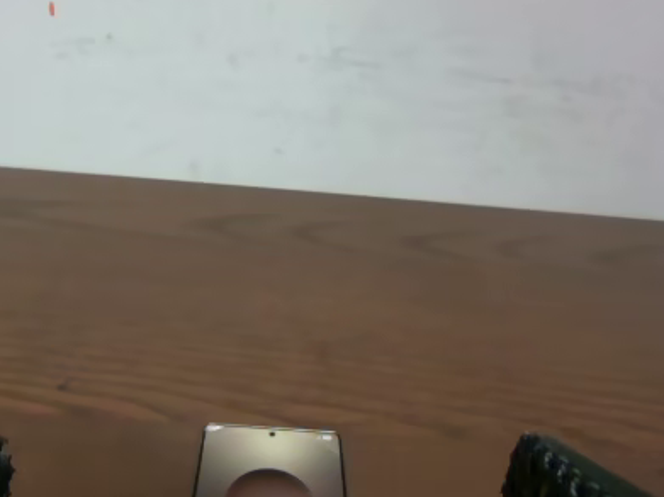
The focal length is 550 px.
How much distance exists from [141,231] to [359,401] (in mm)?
266

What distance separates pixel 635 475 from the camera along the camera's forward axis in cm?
33.5

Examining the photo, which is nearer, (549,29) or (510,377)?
(510,377)

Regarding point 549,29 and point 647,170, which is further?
point 647,170

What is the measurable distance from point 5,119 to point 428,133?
0.46 m

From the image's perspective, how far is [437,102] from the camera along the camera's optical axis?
24.08 inches

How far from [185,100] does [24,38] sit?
0.17 meters

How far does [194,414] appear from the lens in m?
0.32

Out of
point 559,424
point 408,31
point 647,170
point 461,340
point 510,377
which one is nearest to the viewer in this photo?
point 559,424

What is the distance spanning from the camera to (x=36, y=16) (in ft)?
1.69

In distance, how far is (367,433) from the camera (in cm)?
32.8

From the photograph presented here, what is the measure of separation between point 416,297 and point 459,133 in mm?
243

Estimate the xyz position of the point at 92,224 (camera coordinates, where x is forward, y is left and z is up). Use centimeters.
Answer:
(49.3, 22.4, 2.3)

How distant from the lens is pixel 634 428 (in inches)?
14.54

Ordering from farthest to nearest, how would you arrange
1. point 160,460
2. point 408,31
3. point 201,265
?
point 408,31 → point 201,265 → point 160,460

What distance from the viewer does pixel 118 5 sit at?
523 millimetres

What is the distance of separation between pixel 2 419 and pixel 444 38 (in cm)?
51.8

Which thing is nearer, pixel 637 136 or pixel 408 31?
pixel 408 31

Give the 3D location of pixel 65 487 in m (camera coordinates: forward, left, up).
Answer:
(0.260, 0.135, -0.122)

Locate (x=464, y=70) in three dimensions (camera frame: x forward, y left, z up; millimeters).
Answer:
(598, -134, 184)

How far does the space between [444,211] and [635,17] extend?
0.26 m

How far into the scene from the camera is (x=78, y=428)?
0.29 metres

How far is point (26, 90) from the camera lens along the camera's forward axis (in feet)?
1.80
